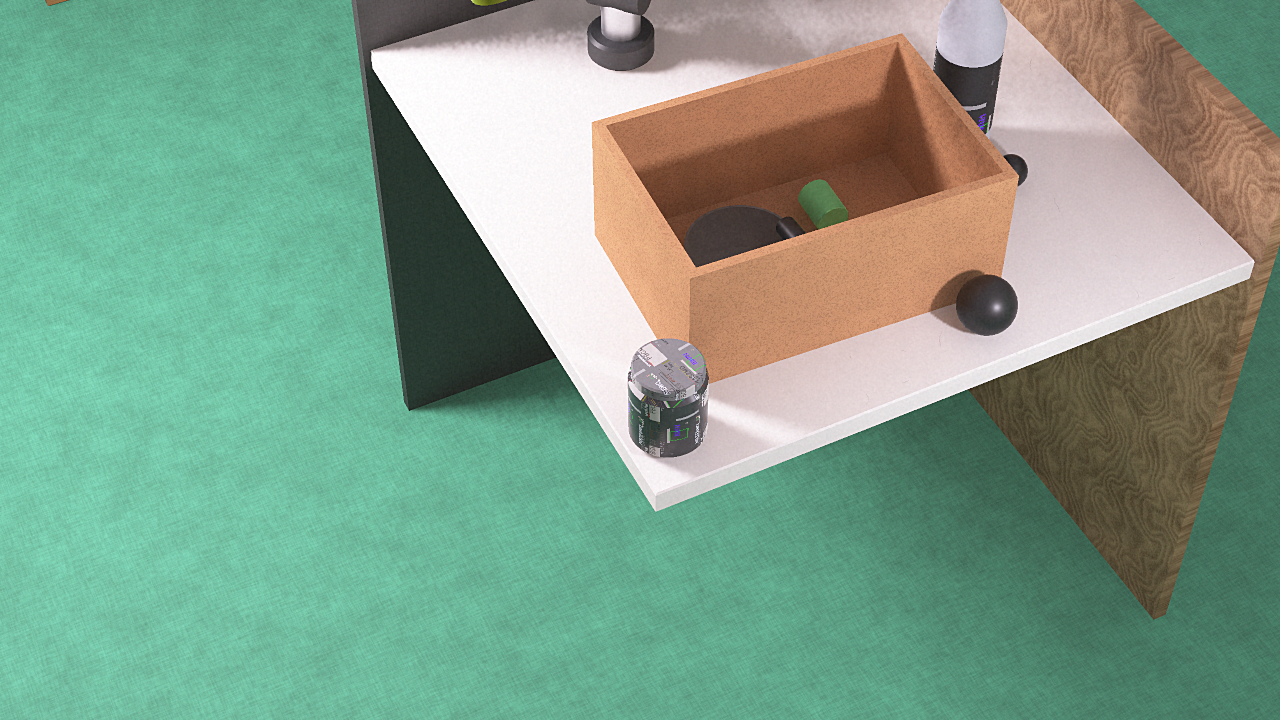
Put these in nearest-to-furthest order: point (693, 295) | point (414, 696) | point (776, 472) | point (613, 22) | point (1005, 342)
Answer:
point (693, 295) < point (1005, 342) < point (613, 22) < point (414, 696) < point (776, 472)

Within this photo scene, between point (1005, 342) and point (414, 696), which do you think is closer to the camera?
point (1005, 342)

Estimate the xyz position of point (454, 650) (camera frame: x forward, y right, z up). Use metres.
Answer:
(2.832, -0.250, -0.392)

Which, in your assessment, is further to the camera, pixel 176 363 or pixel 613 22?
pixel 176 363

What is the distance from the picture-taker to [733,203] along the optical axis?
242.9 centimetres

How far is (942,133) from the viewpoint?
7.636ft

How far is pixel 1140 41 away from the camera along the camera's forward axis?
7.963ft

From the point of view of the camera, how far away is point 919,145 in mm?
2393

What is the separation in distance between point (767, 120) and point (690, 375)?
393 mm

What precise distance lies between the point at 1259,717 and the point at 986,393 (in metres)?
0.618

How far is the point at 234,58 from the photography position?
367.7cm

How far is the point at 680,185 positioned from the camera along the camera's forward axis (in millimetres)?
2383

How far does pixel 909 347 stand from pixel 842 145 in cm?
29.6

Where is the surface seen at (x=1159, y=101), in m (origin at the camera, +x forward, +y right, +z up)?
(2.433, 0.602, 0.299)

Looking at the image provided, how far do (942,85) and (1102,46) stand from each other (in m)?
0.298

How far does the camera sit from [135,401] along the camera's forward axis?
3.137m

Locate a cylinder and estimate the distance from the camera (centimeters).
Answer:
(822, 204), 237.3 centimeters

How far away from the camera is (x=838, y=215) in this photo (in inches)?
93.59
